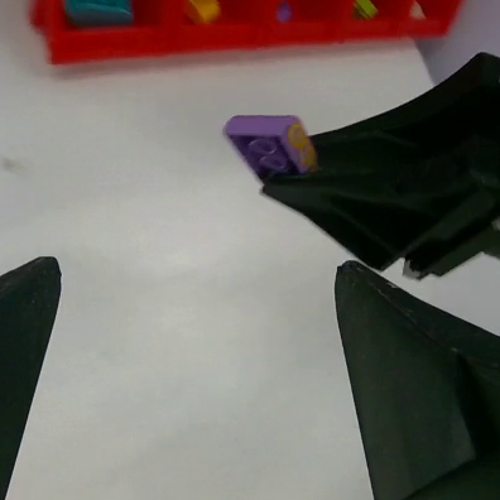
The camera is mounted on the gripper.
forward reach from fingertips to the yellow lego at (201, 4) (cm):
41
